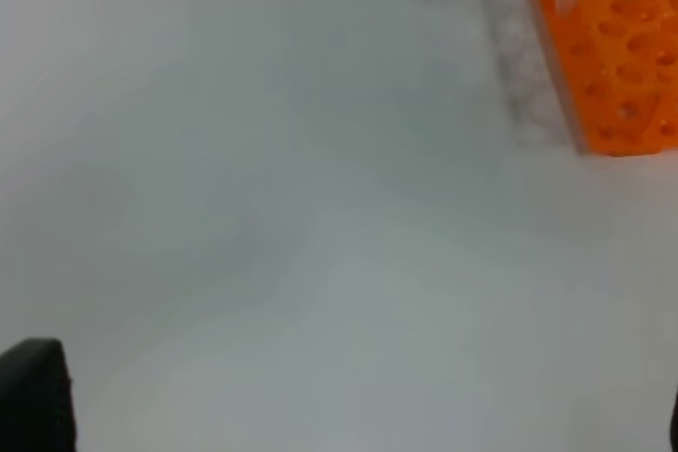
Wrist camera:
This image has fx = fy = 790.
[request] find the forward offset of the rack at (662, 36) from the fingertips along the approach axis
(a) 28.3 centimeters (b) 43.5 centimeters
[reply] a
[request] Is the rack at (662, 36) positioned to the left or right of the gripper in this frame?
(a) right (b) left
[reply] a
